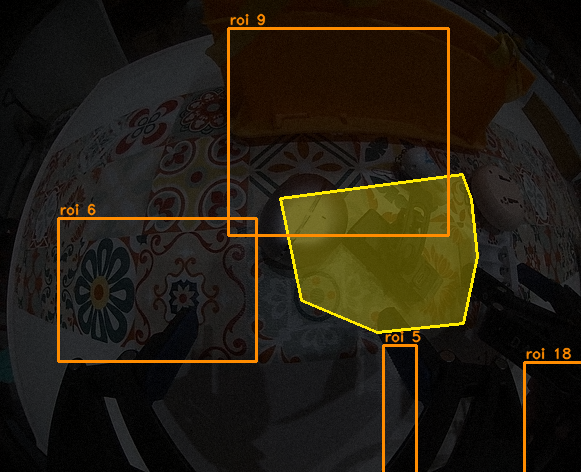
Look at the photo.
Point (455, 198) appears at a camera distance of 16.3 cm.
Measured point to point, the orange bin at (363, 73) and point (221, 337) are 21.2 cm apart.
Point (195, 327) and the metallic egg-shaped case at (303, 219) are 8.4 cm apart.
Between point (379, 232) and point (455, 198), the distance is 11.2 cm.
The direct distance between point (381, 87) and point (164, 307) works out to 23.6 cm.
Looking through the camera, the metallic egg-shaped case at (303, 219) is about 12.6 cm away.
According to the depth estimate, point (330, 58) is 10.8 cm from the camera.
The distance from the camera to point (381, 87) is 13.3 cm.
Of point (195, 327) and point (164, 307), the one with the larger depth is point (164, 307).
